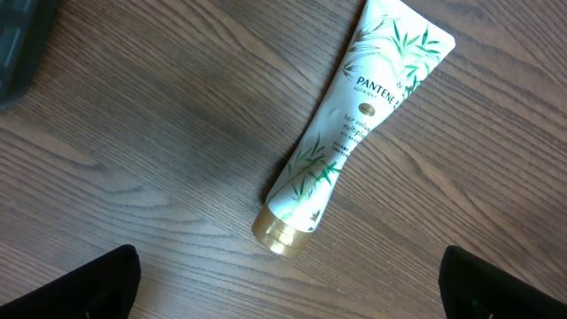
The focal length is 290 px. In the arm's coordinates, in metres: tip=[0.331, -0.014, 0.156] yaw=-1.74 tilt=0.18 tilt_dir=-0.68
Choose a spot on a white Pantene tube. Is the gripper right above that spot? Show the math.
White Pantene tube: pixel (399, 47)
Going straight down, the gripper lands at: (266, 143)
Gap right in the picture ≈ 0.095 m
Gap up in the picture ≈ 0.079 m
Picture right, in the arm's axes = (cos(yaw), sin(yaw)) = (cos(-1.74), sin(-1.74)) = (-0.168, -0.986)
Picture up, in the arm's axes = (-sin(yaw), cos(yaw)) = (0.986, -0.168)
Move = gap right · picture right + gap up · picture up = 0.095 · (-0.168, -0.986) + 0.079 · (0.986, -0.168) = (0.062, -0.107) m
Target = tip + move = (0.331, -0.014) + (0.062, -0.107) = (0.393, -0.121) m
Distance to move = √(0.062² + (-0.107)²) = 0.124 m
Lined up (within 0.02 m)? 0.124 ≥ 0.02, so no
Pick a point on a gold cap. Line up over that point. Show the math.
Gold cap: pixel (286, 240)
Going straight down, the gripper lands at: (266, 143)
Gap right in the picture ≈ 0.014 m
Gap up in the picture ≈ -0.066 m
Picture right, in the arm's axes = (cos(yaw), sin(yaw)) = (cos(-1.74), sin(-1.74)) = (-0.168, -0.986)
Picture up, in the arm's axes = (-sin(yaw), cos(yaw)) = (0.986, -0.168)
Move = gap right · picture right + gap up · picture up = 0.014 · (-0.168, -0.986) + (-0.066) · (0.986, -0.168) = (-0.067, -0.003) m
Target = tip + move = (0.331, -0.014) + (-0.067, -0.003) = (0.264, -0.017) m
Distance to move = √((-0.067)² + (-0.003)²) = 0.067 m
Lined up already (within 0.02 m)? 0.067 ≥ 0.02, so no
